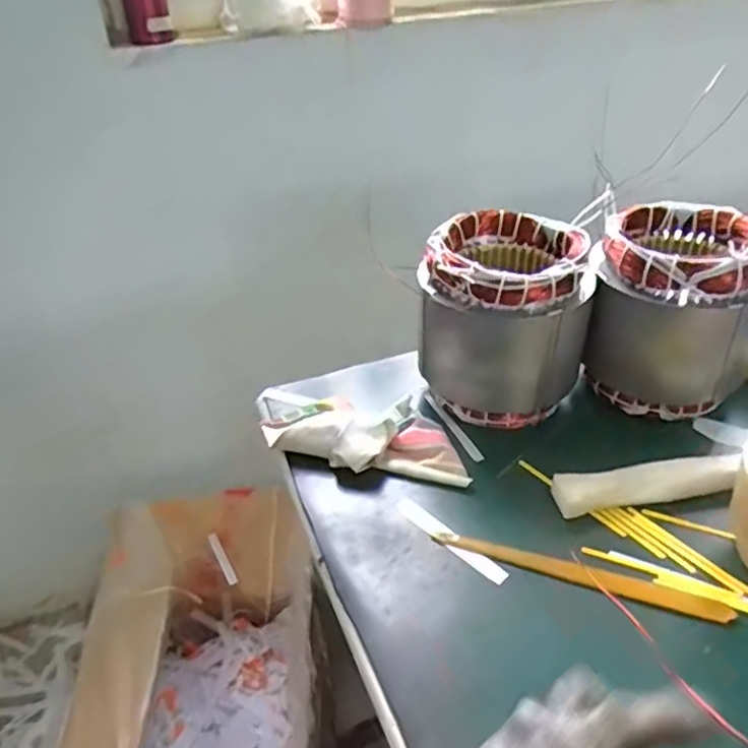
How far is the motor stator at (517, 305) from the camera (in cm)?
62.7
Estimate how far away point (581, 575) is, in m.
0.482
